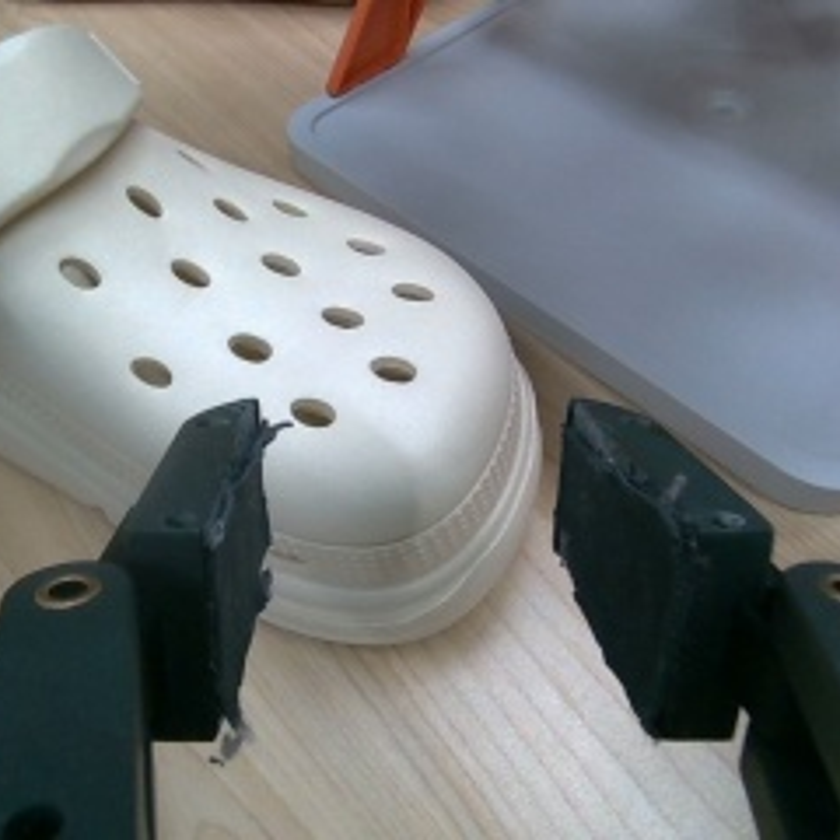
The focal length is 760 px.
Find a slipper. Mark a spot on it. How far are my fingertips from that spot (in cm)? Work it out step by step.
Where the fingertips would meet: at (412, 463), depth: about 11.2 cm
Slipper: at (176, 288), depth: about 16.7 cm
Ahead = object depth - fingertip depth = 16.7 - 11.2 = 5.5 cm
Right of the fingertips: about -4.7 cm
Down from the fingertips: about -3.5 cm
Distance = sqrt(ahead^2 + right^2 + down^2) = sqrt(5.5^2 + (-4.7)^2 + (-3.5)^2) = 8.0 cm
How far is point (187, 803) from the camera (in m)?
0.172
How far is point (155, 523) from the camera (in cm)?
7.2
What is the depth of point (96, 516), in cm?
21.8
